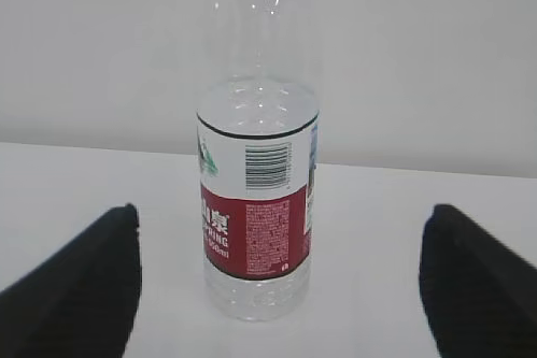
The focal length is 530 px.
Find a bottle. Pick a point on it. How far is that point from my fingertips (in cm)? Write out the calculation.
Where the fingertips would meet: at (277, 225), depth ≈ 12.1 cm
Bottle: at (259, 67), depth ≈ 24.1 cm
Ahead = object depth - fingertip depth = 24.1 - 12.1 = 12.0 cm
Right of the fingertips ≈ -0.9 cm
Down from the fingertips ≈ -4.7 cm
Straight-line distance = sqrt(ahead^2 + right^2 + down^2) = sqrt(12.0^2 + (-0.9)^2 + (-4.7)^2) = 12.9 cm
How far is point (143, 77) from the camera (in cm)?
45.7
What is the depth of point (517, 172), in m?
0.473
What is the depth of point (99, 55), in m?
0.450
